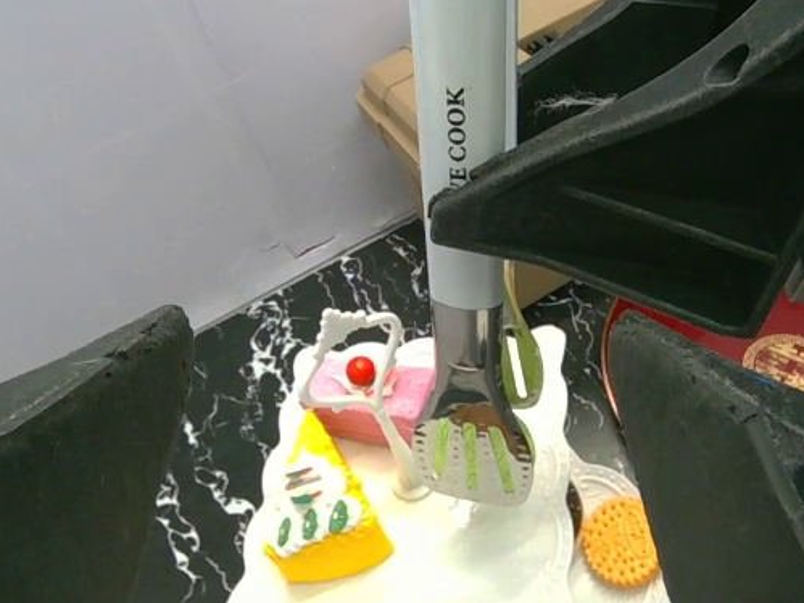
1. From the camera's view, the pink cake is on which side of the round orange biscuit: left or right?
left
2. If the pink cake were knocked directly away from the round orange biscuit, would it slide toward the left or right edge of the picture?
left
